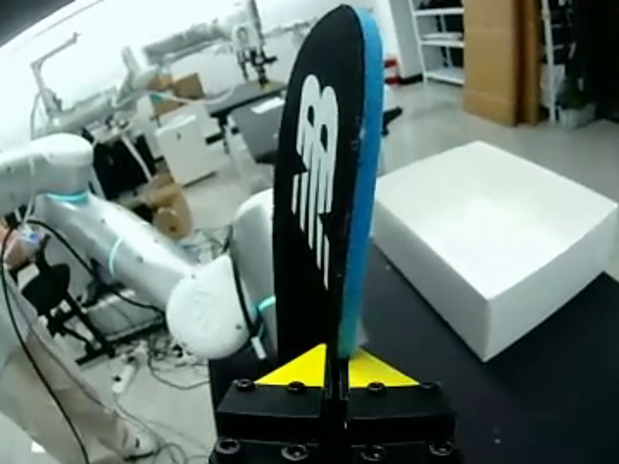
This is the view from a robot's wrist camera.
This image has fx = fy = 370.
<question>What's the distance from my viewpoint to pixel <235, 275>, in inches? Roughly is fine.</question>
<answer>15</answer>
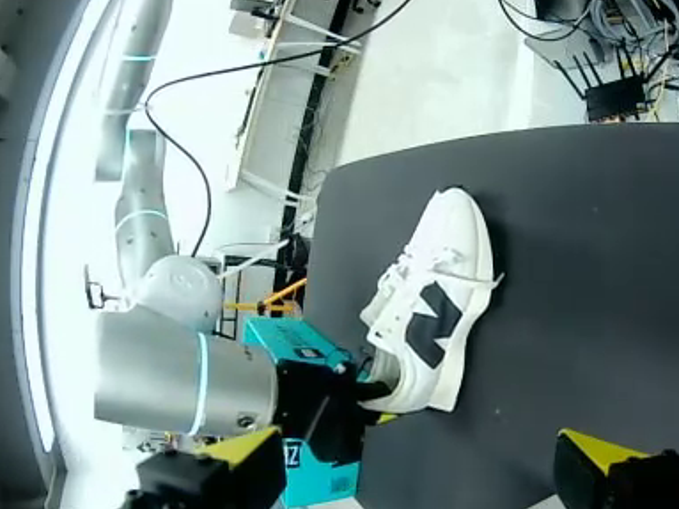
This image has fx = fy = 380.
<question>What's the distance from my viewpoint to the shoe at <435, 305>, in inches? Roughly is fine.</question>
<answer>16</answer>
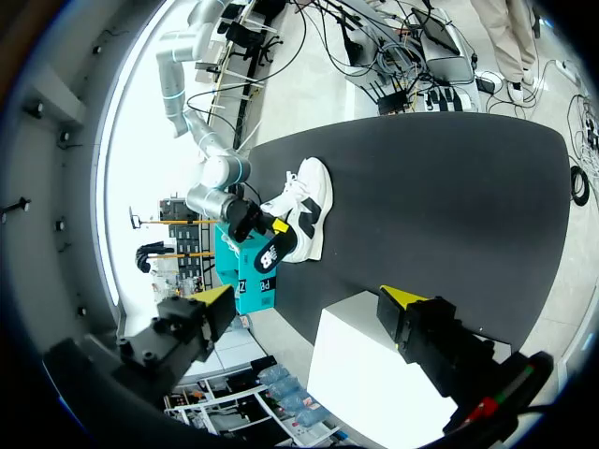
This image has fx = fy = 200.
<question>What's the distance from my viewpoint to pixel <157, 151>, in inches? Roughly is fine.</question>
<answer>95</answer>
